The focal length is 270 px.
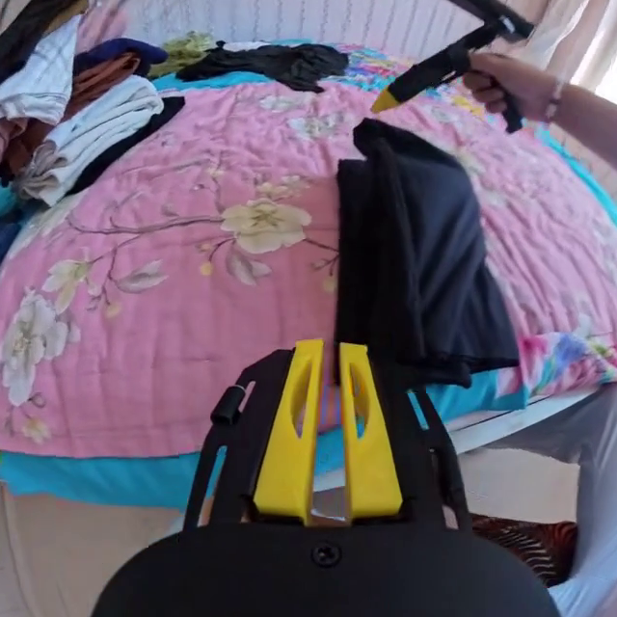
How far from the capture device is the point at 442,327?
10.24 inches

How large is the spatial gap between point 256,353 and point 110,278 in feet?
0.678

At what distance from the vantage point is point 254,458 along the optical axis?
0.221ft

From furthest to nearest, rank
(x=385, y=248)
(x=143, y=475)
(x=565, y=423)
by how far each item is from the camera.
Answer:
(x=565, y=423)
(x=385, y=248)
(x=143, y=475)

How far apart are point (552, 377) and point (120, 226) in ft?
2.133

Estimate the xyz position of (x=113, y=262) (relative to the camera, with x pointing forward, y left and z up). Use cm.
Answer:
(29.0, 24.3, 6.2)

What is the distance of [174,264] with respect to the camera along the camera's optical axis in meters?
0.297

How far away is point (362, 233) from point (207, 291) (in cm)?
19.1

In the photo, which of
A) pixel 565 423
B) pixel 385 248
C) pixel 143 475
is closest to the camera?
pixel 143 475

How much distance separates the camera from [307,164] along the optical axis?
0.423 meters

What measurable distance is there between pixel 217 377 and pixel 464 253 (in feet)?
1.057

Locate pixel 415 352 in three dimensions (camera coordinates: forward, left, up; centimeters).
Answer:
(22.7, -9.6, -3.8)

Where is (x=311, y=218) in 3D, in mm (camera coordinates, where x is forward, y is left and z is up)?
(347, -3, 118)

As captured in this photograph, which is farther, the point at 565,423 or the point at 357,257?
the point at 565,423

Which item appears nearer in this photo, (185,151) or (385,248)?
(385,248)

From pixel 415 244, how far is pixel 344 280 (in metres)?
0.092

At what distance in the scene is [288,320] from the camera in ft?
0.909

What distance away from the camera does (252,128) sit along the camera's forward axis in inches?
18.94

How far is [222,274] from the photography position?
295 mm

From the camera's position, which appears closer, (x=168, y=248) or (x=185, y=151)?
(x=168, y=248)

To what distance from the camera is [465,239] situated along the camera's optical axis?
0.311 meters

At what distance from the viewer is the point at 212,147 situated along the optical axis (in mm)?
430

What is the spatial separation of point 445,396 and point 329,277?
0.186 meters
